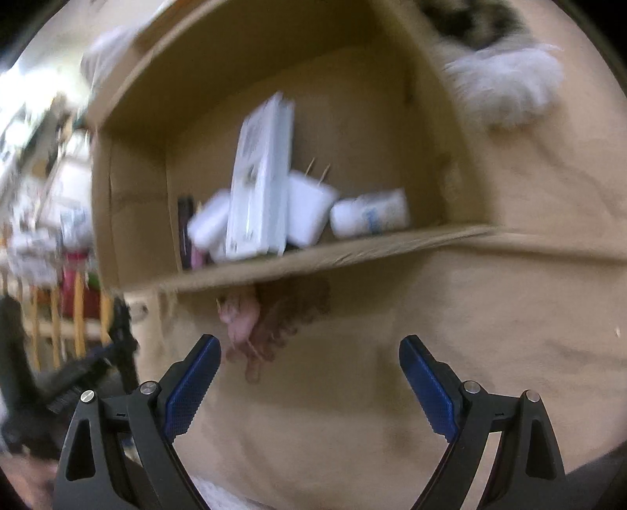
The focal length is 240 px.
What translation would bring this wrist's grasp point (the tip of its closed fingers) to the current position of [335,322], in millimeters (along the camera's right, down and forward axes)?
(14, -4, 26)

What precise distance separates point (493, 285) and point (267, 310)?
157 mm

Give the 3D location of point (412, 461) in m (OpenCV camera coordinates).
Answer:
(0.068, 0.127, 0.114)

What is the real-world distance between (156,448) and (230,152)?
210 millimetres

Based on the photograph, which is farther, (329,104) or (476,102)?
(329,104)

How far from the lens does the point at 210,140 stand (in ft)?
0.625

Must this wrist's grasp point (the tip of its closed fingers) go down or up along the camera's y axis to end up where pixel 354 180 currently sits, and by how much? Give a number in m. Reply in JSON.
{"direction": "up", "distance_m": 0.096}

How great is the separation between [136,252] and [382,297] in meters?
0.227

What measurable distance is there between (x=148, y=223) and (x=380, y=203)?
0.224 metres

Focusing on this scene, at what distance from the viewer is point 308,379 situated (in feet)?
0.512

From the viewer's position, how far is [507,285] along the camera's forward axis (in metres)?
0.111

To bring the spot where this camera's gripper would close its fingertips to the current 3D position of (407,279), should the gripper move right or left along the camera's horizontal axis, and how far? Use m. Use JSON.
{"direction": "right", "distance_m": 0.057}

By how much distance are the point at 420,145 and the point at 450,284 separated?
0.291 feet

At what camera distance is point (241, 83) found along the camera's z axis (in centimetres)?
15.0

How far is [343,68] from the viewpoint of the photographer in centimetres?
13.4

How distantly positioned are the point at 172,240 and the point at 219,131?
4.83 inches

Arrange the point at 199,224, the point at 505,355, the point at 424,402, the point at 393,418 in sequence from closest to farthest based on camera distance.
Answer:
the point at 424,402 < the point at 505,355 < the point at 393,418 < the point at 199,224

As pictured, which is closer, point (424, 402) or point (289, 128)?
point (424, 402)

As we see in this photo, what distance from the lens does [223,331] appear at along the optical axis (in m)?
0.193

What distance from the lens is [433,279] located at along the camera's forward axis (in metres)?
0.132

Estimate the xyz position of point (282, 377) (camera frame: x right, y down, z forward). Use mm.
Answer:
(-22, 77, 165)

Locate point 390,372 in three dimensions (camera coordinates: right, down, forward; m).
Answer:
(0.049, 0.062, 0.135)

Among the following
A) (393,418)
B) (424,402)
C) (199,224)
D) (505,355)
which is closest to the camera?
(424,402)

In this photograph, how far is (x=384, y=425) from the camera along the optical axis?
12.9 centimetres

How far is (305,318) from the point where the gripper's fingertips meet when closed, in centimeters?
3.6

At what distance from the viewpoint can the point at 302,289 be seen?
168 millimetres

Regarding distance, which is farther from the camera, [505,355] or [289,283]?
[289,283]
